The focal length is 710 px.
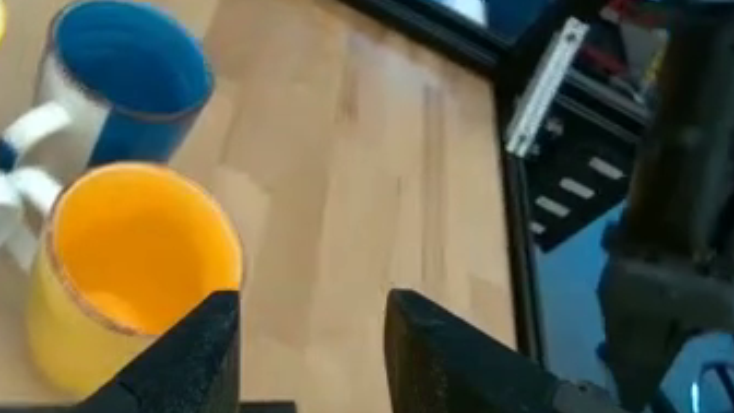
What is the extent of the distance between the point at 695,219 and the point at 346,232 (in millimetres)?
278

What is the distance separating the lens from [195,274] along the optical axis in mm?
329

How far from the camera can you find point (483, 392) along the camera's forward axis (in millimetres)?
75

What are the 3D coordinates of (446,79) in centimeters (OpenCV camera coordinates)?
(8.7, -14.5, 83.3)

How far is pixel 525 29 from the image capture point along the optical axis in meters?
0.85

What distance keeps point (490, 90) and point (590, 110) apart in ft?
0.49

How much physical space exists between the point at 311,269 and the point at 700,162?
0.27 meters

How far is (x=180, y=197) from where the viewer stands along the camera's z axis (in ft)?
1.05

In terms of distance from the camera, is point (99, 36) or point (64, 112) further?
point (99, 36)

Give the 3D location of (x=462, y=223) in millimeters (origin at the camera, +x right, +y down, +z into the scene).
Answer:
(85, 16, 686)

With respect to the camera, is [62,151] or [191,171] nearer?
[62,151]

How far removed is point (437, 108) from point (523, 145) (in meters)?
0.10

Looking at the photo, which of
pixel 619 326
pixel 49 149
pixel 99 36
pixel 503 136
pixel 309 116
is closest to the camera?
pixel 49 149

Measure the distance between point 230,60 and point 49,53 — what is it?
0.33m

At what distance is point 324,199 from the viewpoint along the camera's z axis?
23.57 inches

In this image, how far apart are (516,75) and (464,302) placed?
1.133 feet

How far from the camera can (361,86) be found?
729 mm

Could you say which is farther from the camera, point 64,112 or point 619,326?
point 619,326

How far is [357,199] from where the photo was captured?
623 mm

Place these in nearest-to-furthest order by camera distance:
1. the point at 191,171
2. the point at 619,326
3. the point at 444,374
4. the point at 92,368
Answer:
the point at 444,374 < the point at 92,368 < the point at 619,326 < the point at 191,171

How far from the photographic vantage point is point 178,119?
0.34 meters

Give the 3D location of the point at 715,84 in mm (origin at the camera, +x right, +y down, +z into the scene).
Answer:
(164, -59, 369)

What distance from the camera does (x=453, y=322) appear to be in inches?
3.74
